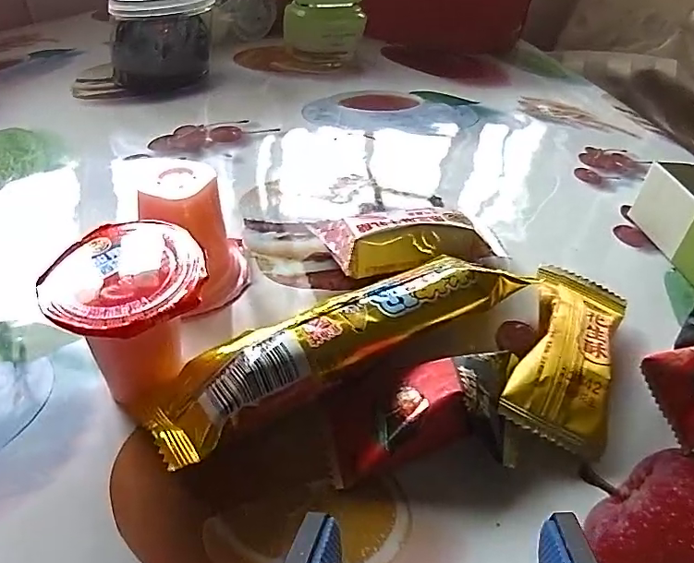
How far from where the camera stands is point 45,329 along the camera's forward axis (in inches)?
7.08

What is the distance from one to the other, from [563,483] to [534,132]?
0.830ft

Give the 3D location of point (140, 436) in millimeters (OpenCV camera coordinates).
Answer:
(-61, 42, 153)

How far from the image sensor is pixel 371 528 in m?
0.139

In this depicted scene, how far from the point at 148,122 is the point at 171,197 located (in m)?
0.151

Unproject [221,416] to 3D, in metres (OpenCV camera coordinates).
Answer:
(-0.032, 0.033, 0.139)

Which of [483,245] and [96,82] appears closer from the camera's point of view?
[483,245]

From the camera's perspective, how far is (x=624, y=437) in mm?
169

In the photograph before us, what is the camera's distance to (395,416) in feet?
0.502

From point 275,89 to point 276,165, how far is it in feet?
0.317

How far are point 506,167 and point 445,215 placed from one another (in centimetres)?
9.8

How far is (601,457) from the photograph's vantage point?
0.160 m

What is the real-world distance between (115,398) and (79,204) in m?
0.114

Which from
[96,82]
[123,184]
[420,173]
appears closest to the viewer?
[123,184]

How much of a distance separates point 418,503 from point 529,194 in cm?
18.6

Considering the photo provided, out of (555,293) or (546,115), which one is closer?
(555,293)

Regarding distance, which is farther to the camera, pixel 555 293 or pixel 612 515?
pixel 555 293

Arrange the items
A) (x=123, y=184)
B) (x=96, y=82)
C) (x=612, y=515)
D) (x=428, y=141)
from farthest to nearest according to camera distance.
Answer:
(x=96, y=82)
(x=428, y=141)
(x=123, y=184)
(x=612, y=515)

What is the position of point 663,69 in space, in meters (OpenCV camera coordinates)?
(0.394, -0.298, 0.627)

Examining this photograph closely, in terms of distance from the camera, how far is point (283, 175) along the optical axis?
0.263 metres

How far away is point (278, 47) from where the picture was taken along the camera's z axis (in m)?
0.410

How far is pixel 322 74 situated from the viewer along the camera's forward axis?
371mm

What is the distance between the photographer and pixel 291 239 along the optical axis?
0.746 ft
